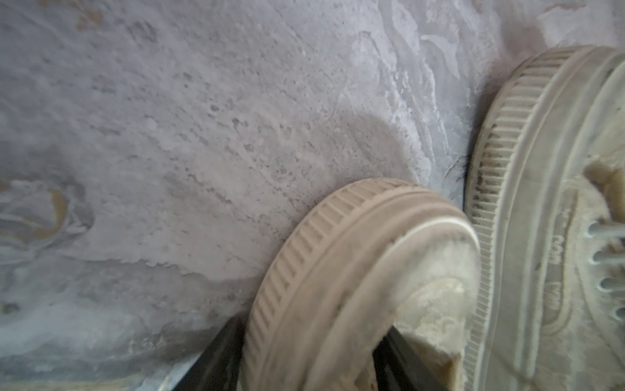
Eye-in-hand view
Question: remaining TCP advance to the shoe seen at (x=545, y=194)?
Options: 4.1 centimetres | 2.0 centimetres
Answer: 4.1 centimetres

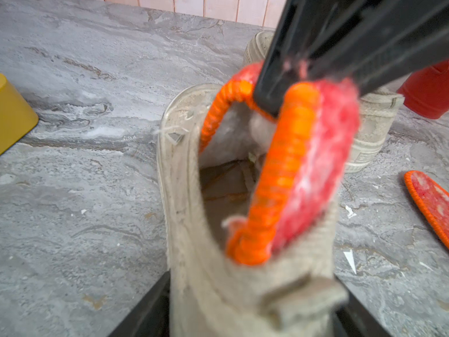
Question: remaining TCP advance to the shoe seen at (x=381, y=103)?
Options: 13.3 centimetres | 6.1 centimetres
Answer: 13.3 centimetres

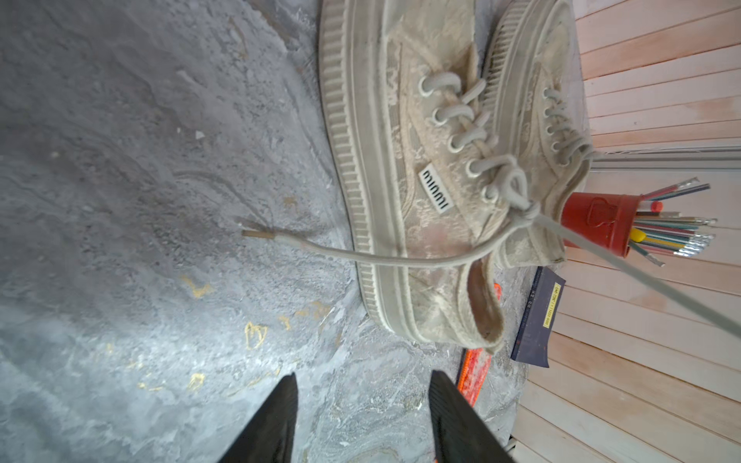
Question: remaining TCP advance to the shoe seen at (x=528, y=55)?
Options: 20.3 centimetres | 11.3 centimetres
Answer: 20.3 centimetres

